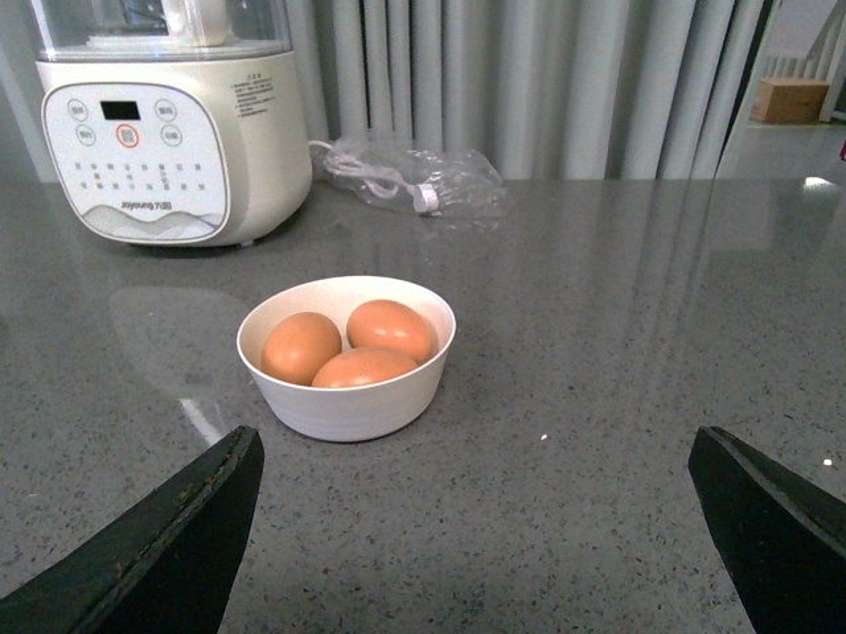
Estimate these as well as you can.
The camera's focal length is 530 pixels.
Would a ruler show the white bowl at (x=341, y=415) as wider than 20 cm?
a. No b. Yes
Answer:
a.
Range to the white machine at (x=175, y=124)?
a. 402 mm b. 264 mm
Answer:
a.
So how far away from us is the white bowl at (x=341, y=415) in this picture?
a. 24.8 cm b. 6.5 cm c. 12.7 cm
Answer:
a.
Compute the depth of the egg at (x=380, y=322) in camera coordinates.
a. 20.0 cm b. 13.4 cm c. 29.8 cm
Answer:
c.
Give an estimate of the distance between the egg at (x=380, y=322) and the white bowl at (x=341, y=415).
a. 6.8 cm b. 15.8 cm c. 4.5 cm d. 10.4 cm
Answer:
a.
